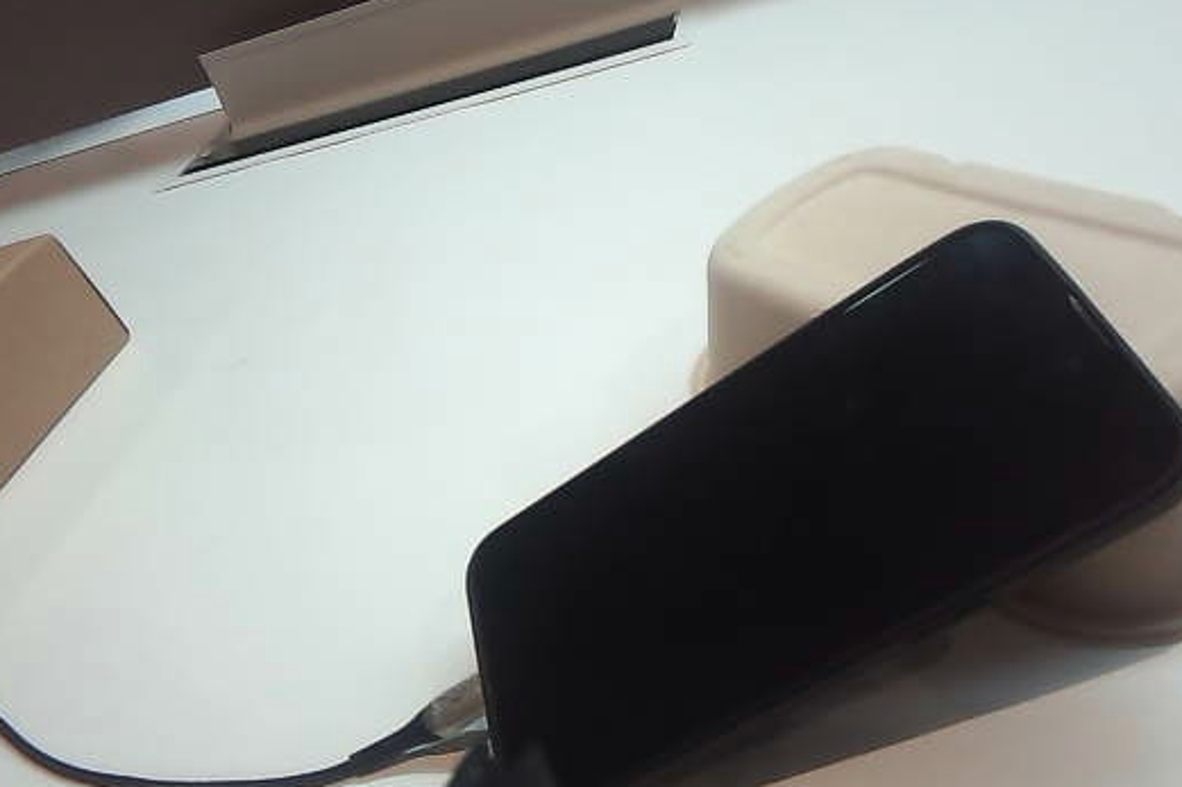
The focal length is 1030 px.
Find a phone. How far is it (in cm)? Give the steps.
Pixel: (958, 429)
Edges: (482, 681), (1119, 338)
Apparent size = √((1119 - 482)² + (681 - 338)²) = 723 px
True size ≈ 16.4 cm
Distance from the camera = focal length × true size / apparent size = 1030 × 16.4 / 723 = 23.4 cm
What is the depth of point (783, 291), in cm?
28.8
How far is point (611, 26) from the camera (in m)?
0.71
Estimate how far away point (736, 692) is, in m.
0.22
